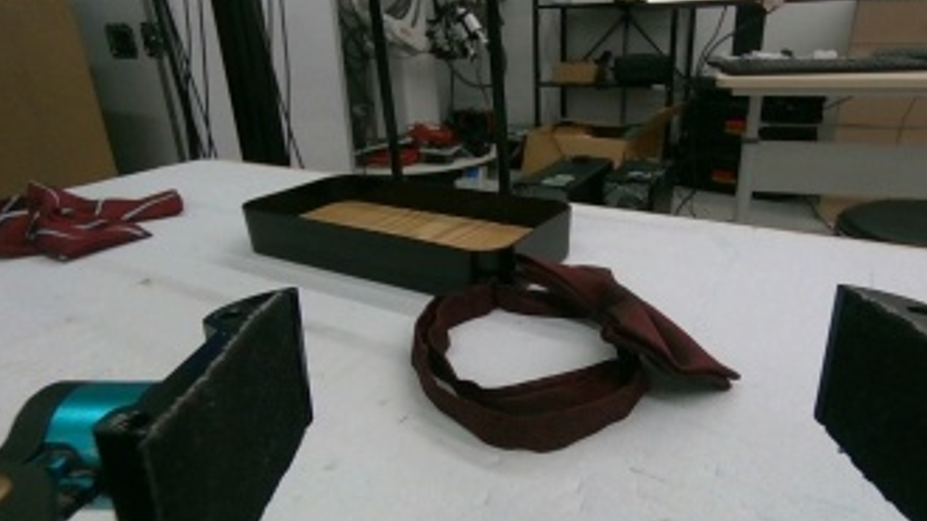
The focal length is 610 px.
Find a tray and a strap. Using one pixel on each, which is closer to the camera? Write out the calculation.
Tray: at (342, 229), depth ≈ 34.3 cm
Strap: at (536, 415), depth ≈ 20.4 cm
Comparison: 20.4 < 34.3
Answer: strap
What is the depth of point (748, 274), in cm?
33.9
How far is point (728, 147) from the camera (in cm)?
269.0
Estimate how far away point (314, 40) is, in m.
2.38
